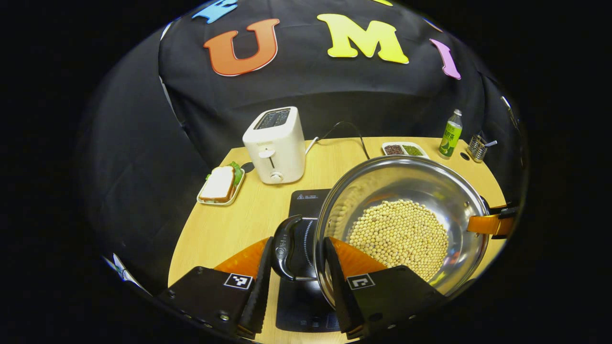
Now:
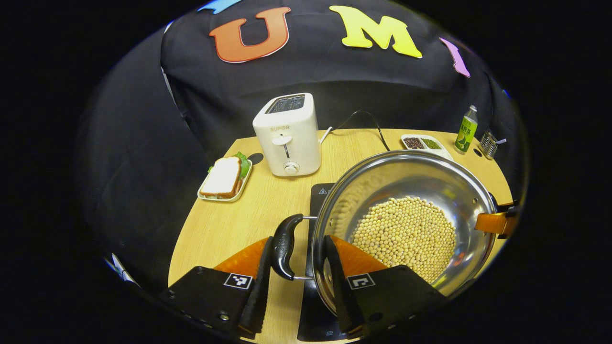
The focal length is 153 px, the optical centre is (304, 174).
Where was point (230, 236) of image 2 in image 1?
[225, 235]
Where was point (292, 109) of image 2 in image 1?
[277, 125]
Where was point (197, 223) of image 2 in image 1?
[196, 225]
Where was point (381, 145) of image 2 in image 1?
[363, 153]
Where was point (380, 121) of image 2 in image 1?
[363, 130]
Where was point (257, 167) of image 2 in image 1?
[249, 175]
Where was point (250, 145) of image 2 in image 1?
[244, 154]
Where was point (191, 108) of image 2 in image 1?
[189, 119]
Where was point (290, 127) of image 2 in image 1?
[273, 142]
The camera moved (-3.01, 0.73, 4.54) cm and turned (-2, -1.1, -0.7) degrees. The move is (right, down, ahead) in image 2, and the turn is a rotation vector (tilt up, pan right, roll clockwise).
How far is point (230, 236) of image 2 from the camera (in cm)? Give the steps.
Match in image 1: (225, 235)
Lens distortion: too large to triangulate
Depth by eye ≈ 24.0 cm
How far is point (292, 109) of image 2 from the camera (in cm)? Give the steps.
Match in image 1: (277, 125)
Lens distortion: too large to triangulate
Depth by eye ≈ 26.0 cm
